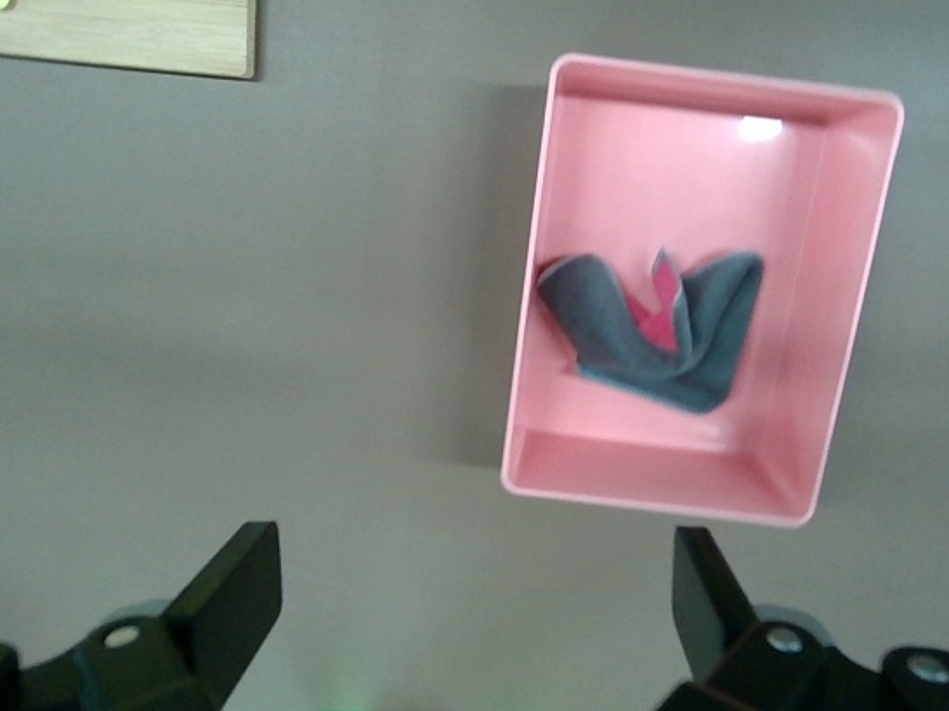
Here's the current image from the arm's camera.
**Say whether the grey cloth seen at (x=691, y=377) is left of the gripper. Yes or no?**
no

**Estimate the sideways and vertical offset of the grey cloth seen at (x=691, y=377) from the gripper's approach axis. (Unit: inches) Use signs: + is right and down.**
(6.0, 2.1)

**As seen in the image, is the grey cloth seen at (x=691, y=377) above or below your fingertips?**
above

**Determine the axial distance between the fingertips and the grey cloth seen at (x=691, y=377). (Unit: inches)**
15.7

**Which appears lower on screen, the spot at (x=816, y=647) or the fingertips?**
the spot at (x=816, y=647)

